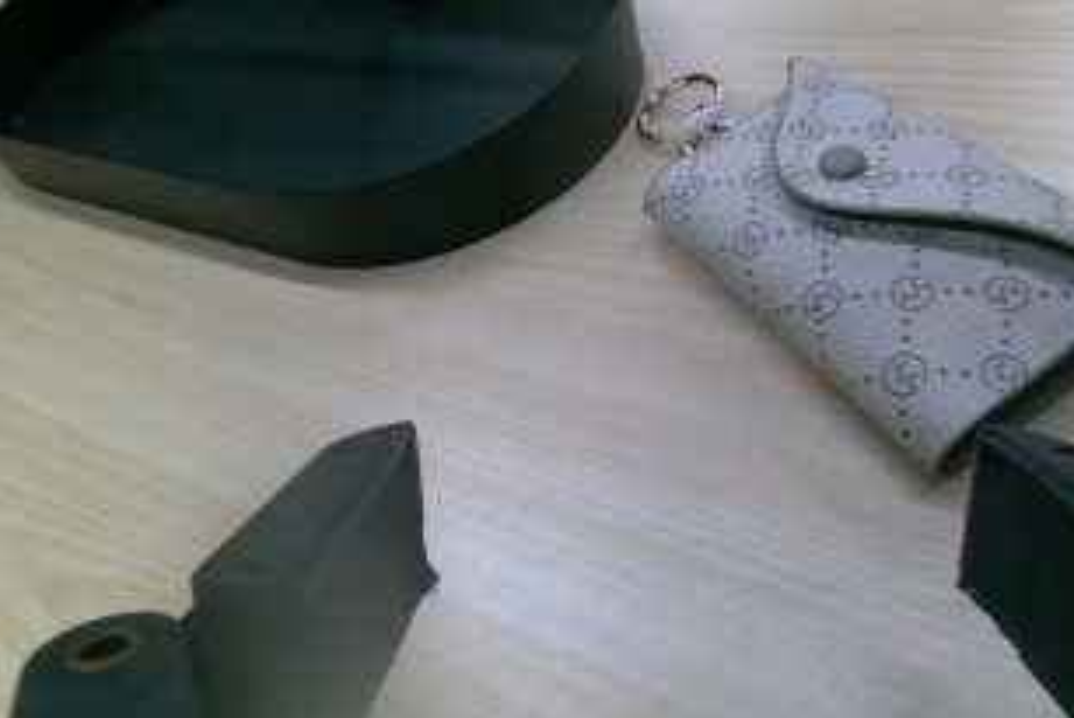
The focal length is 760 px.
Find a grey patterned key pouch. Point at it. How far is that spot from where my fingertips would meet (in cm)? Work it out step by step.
Where the fingertips would meet: at (685, 464), depth ≈ 11.2 cm
Grey patterned key pouch: at (949, 285), depth ≈ 15.3 cm
Forward = object depth - fingertip depth = 15.3 - 11.2 = 4.1 cm
Right of the fingertips ≈ 5.7 cm
Down from the fingertips ≈ -3.4 cm
Straight-line distance = sqrt(forward^2 + right^2 + down^2) = sqrt(4.1^2 + 5.7^2 + (-3.4)^2) = 7.8 cm
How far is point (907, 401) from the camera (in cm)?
14.7
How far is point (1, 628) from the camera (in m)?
0.18
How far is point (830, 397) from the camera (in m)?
0.17
